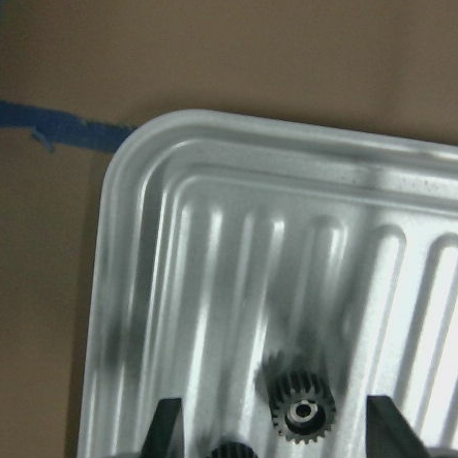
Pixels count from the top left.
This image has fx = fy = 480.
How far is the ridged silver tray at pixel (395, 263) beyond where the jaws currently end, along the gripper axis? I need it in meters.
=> The ridged silver tray at pixel (395, 263): 0.005 meters.
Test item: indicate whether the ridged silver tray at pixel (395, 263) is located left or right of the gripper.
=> Confirmed: right.
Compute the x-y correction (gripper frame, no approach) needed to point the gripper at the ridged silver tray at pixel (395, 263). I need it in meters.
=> Shift 0.040 meters to the right and 0.052 meters up.
